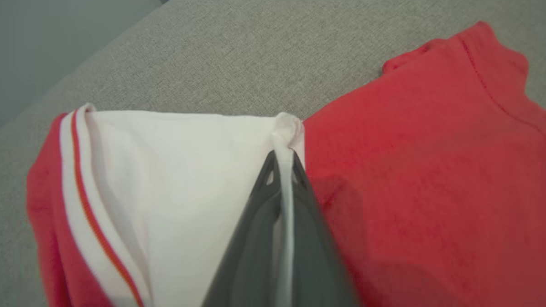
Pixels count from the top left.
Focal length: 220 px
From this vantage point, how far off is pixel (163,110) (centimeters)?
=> 16.7 centimeters
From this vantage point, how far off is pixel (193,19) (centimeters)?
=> 19.7 centimeters
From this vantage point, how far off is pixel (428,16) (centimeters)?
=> 16.3 centimeters
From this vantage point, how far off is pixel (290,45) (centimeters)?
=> 16.9 centimeters
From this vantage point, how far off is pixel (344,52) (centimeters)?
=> 16.2 centimeters
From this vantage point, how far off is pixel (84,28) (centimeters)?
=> 40.2 centimeters
